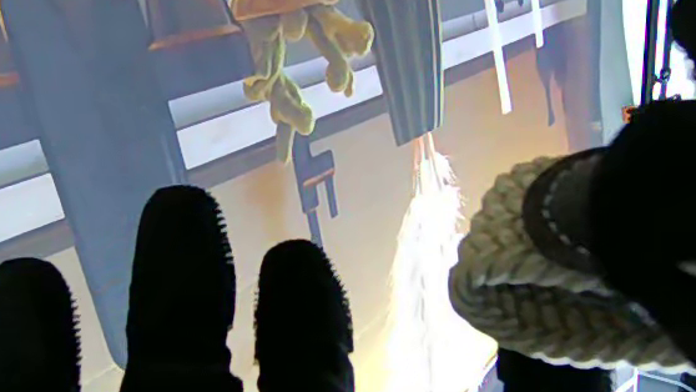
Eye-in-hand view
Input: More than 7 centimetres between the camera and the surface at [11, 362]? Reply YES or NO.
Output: YES
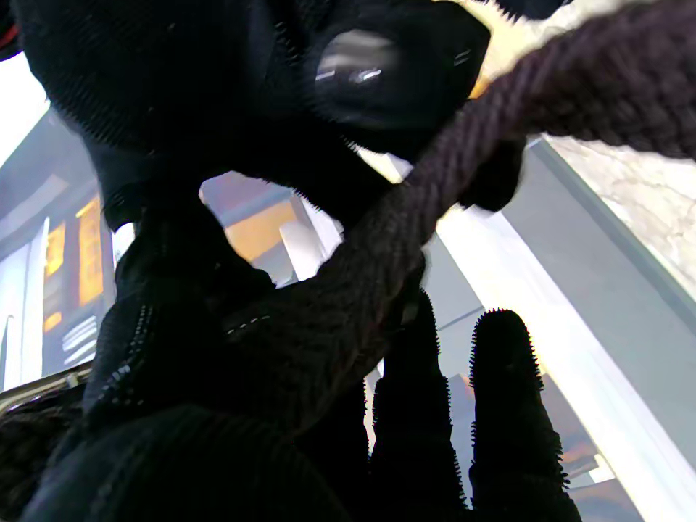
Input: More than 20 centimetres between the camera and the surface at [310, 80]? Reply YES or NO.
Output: NO
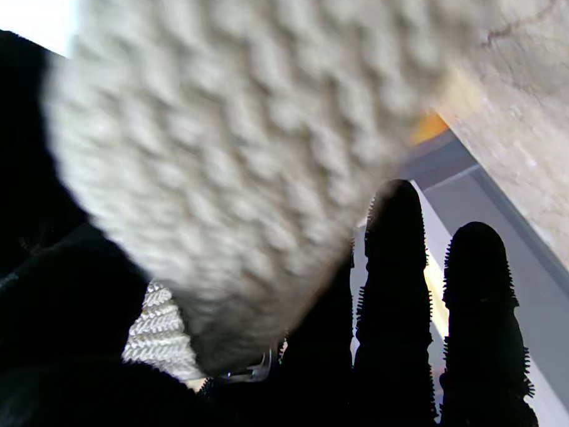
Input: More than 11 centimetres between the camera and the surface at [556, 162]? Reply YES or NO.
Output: YES
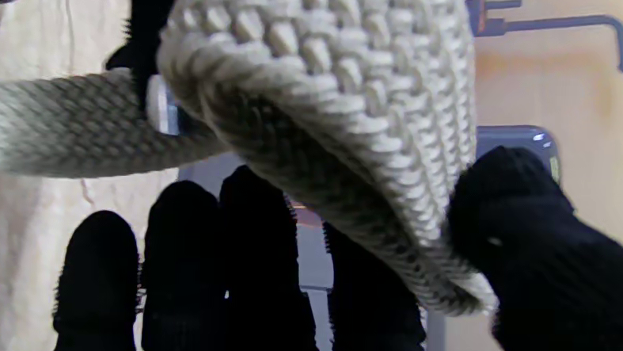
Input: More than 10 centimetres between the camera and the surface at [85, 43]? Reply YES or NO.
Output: YES
